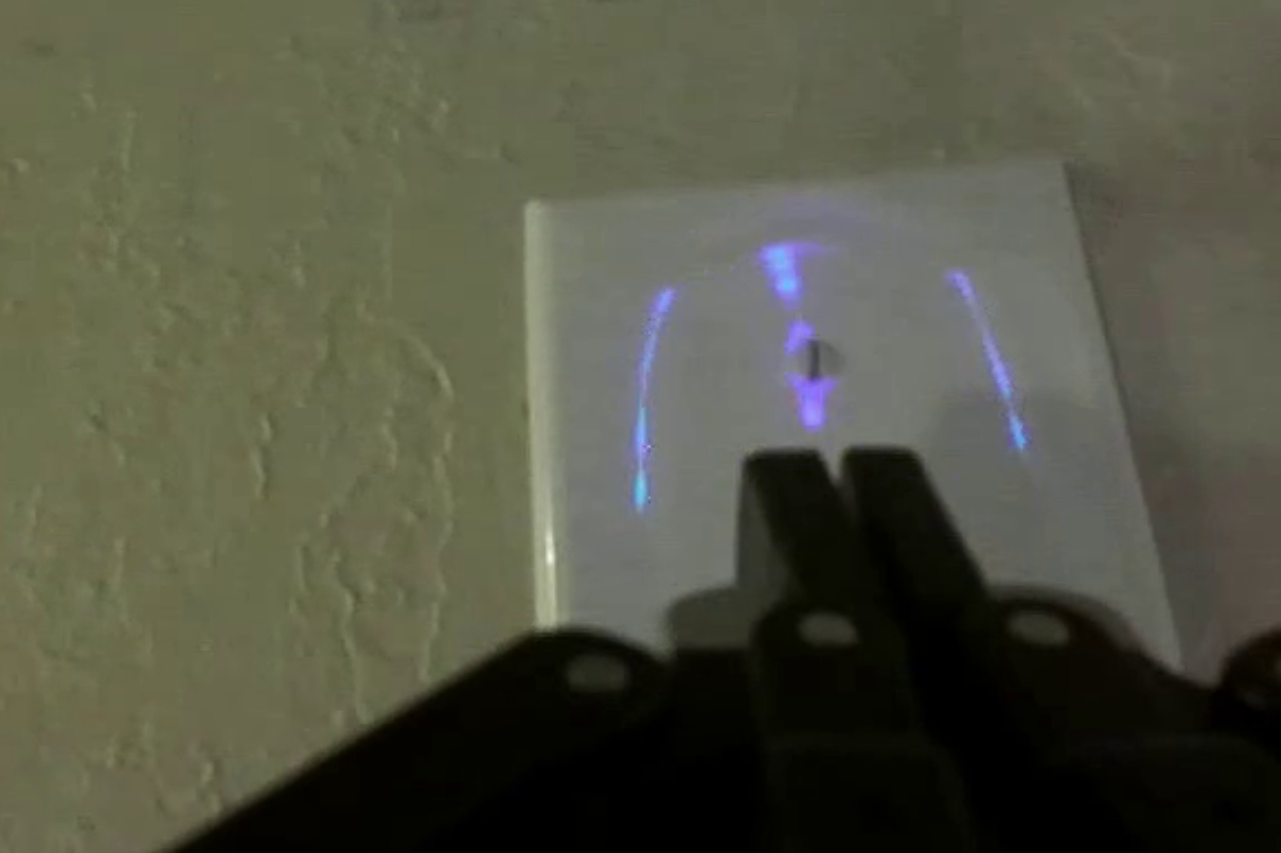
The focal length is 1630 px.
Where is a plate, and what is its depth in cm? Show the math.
Location: (914, 295)
Edge pixels: (531, 431), (1125, 410)
Size in the image = sqrt((1125 - 531)**2 + (431 - 410)**2) = 594 px
Actual size ~ 8.2 cm
Depth = focal length * actual size / size in the image = 1630 * 8.2 / 594 = 22.5 cm
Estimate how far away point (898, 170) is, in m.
0.246
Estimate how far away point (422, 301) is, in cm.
24.5
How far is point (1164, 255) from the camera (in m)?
0.234
